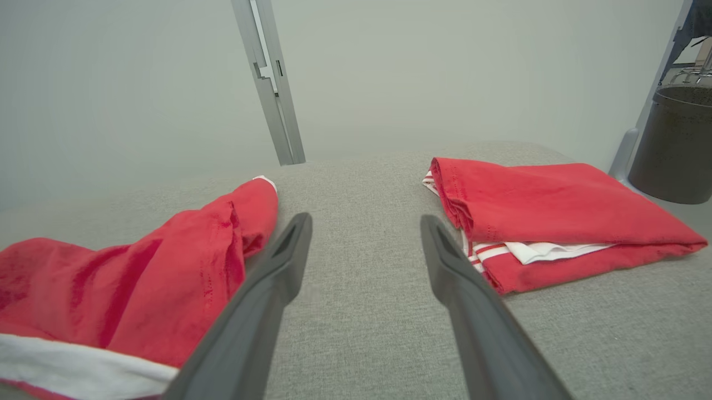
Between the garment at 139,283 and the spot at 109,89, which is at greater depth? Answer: spot at 109,89
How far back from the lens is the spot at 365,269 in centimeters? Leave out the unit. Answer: 24.2
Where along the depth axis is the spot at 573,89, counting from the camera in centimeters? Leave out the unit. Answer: 69.5
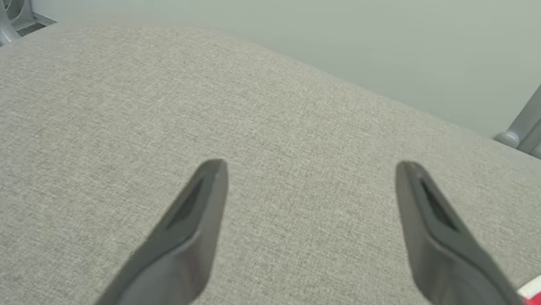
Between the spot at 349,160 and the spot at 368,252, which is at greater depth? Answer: spot at 349,160
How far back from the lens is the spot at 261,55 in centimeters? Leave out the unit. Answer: 42.5
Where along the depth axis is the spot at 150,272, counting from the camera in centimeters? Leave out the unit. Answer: 7.4
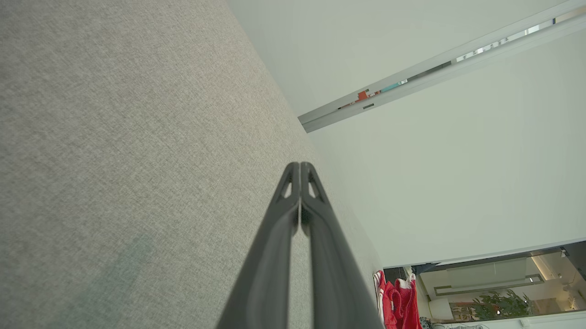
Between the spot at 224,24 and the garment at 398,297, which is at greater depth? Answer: garment at 398,297
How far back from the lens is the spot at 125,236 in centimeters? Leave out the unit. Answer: 13.7
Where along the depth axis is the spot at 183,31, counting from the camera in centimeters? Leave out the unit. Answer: 23.3
